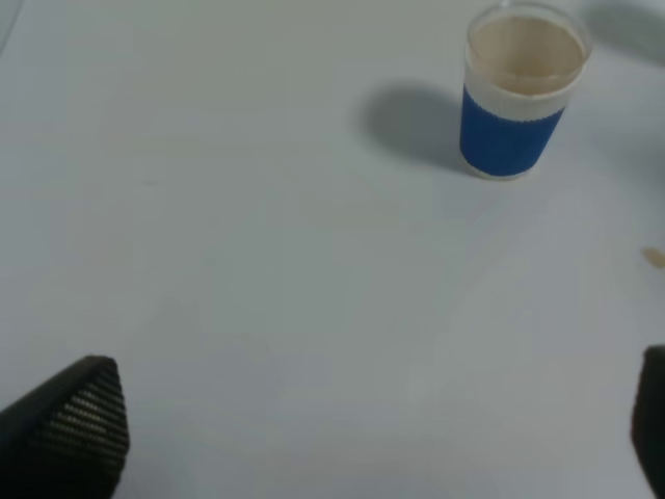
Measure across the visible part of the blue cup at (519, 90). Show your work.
True size: about 6.2 cm
Edge pixels: (464, 86), (571, 94)
Size in the image = sqrt((571 - 464)^2 + (94 - 86)^2) = 107 px
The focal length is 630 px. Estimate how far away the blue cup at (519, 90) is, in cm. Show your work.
Depth = focal length * true size / size in the image = 630 * 6.2 / 107 = 36.5 cm
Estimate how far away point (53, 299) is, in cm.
38.1
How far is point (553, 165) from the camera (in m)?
0.439
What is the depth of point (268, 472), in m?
0.311
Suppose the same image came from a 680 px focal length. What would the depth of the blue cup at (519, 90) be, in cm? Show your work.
Depth = focal length * true size / size in the image = 680 * 6.2 / 107 = 39.4 cm
